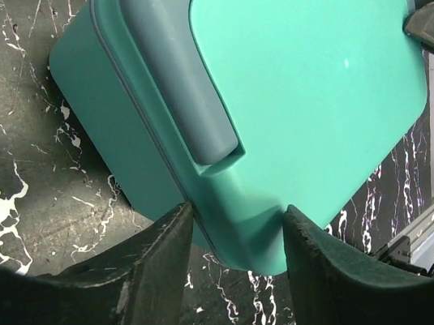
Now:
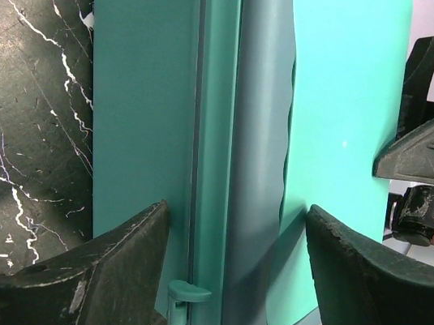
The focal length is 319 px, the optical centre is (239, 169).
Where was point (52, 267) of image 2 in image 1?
on the gripper
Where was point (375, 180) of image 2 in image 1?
moved
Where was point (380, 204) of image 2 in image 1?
moved
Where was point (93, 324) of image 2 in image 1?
on the gripper
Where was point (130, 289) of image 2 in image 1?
on the gripper
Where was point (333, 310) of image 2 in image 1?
on the gripper
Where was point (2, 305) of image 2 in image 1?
on the gripper
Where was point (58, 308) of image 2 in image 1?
on the gripper
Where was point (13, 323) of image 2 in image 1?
on the gripper
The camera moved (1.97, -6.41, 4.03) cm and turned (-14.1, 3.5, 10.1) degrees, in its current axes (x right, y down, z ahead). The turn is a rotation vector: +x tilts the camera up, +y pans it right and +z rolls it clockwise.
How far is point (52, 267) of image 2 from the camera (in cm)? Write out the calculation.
Match in image 1: it moves with the camera, so can't triangulate
Estimated depth ≈ 7.2 cm
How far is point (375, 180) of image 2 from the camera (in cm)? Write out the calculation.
Match in image 1: it moved, so can't triangulate
Estimated depth ≈ 20.2 cm
